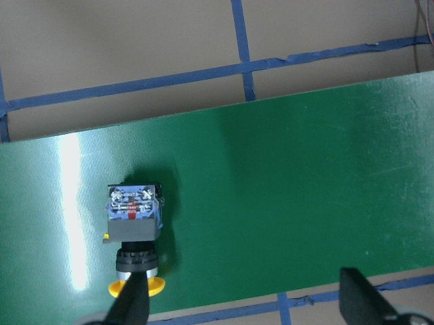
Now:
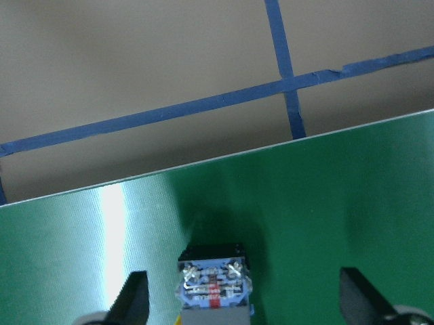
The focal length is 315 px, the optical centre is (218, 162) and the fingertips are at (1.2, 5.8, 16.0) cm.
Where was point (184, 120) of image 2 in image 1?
[161, 90]
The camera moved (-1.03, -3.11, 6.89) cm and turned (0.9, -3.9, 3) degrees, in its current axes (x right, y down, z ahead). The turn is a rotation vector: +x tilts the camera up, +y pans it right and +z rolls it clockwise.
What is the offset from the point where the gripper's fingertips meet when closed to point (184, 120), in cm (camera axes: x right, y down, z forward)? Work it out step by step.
In image 1: (161, 90)
Lens distortion: small
Corrected for the turn = (161, 90) rotated by (-0.9, 3.9, -3) degrees = (180, 98)
Shift in y = 98 - 120 = -22 px
Pixels from centre = 98 - 162 = -64 px
Depth = (focal length * move down - pixels from centre * move ahead) / shift = (315 * (-3.11) - (-64) * 6.89) / (-22) = (-979.65 - (-440.96)) / (-22) = -538.69 / (-22) = 24.5 cm
Right of the camera = (x - centre x) * depth / focal length = (184 - 218) * 24.5 / 315 = -2.6 cm
Down from the camera = (y - centre y) * depth / focal length = (120 - 162) * 24.5 / 315 = -3.3 cm
From the fingertips = (right, down, depth) - fingertips = (-2.6, -3.3, 24.5) - (1.2, 5.8, 16.0) = (-3.8, -9.1, 8.5) cm
Is that point where the fingertips would close? no
